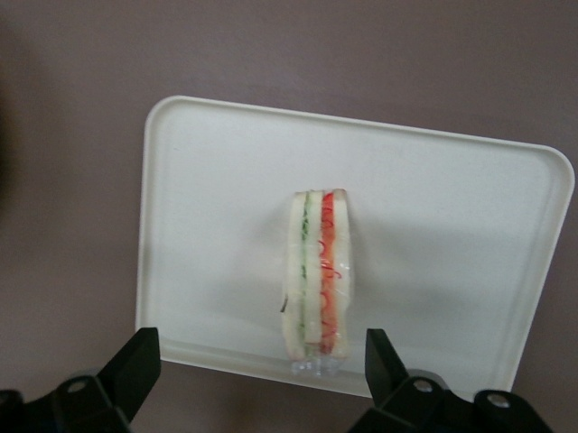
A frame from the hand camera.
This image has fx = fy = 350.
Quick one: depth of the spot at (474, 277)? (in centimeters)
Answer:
about 32.8 cm
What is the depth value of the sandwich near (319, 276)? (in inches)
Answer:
about 11.0 in
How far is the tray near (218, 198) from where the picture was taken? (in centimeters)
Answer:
about 33.8 cm
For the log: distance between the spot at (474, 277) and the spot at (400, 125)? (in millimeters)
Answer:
about 159 mm
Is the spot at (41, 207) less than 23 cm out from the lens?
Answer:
no
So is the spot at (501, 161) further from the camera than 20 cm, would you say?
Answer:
yes
